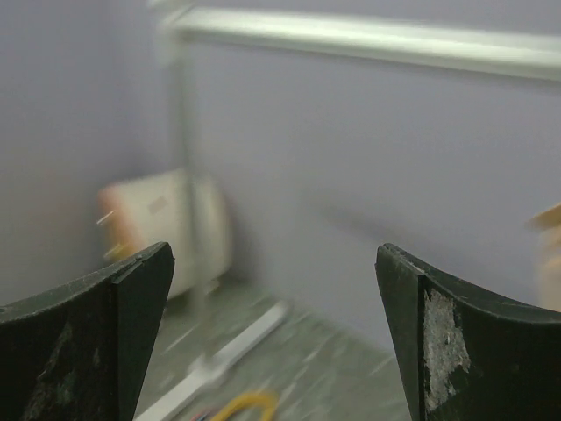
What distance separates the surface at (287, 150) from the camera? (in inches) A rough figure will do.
24
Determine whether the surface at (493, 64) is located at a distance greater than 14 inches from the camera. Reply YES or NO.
NO.
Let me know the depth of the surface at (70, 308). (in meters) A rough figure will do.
0.07
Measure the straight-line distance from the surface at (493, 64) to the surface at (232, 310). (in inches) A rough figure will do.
26
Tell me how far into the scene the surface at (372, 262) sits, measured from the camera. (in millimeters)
597
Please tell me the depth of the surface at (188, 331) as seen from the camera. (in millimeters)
660
